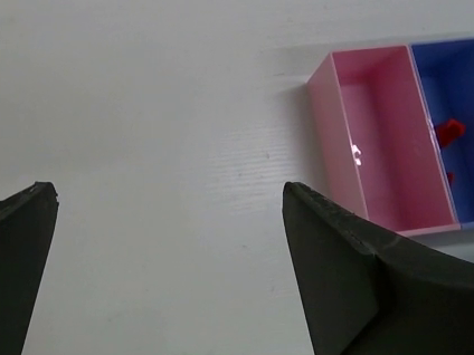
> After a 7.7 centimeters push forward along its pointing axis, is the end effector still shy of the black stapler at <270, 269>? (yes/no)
I can't see the black stapler here.
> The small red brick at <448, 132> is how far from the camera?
About 41.8 centimeters from the camera.
